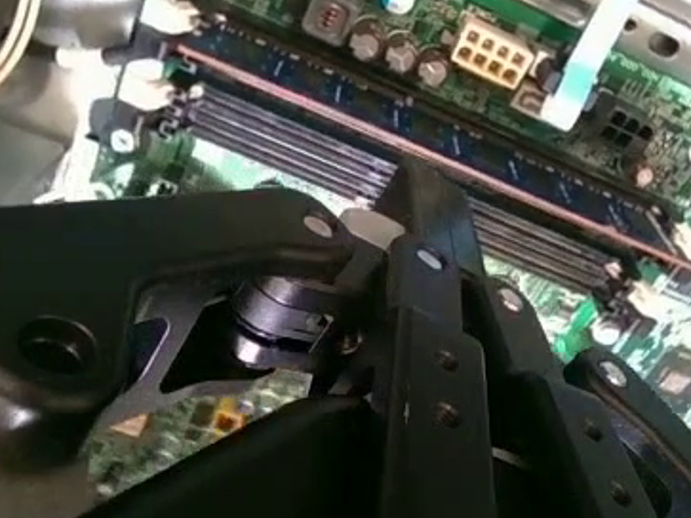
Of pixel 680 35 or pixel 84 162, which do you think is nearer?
pixel 680 35

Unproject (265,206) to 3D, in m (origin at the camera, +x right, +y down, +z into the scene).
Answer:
(-0.011, -0.008, 0.110)

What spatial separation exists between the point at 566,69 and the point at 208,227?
0.366ft

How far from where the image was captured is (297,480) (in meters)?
0.076

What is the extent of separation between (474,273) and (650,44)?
0.367ft

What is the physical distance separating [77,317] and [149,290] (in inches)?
0.45

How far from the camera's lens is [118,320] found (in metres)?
0.077

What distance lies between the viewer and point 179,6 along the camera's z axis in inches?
6.92

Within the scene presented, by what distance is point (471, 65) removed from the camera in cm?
18.2

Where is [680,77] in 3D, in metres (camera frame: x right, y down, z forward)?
(0.092, -0.050, 0.199)

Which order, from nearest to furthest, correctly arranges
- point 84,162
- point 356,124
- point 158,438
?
point 356,124 → point 84,162 → point 158,438

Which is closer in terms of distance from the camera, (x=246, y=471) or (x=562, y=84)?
(x=246, y=471)

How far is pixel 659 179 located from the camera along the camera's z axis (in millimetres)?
207

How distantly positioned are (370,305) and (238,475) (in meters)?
0.041

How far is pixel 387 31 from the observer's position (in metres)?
0.186

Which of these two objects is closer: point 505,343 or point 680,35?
point 505,343

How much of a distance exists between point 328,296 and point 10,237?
0.144 ft

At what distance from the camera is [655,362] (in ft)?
0.788

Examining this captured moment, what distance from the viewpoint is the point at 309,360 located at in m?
0.112

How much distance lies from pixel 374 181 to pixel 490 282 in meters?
0.088

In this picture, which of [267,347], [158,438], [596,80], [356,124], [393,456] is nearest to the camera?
[393,456]

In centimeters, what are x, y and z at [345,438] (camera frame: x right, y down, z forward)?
(0.0, 2.0, 8.4)

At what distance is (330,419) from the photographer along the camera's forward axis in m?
0.085
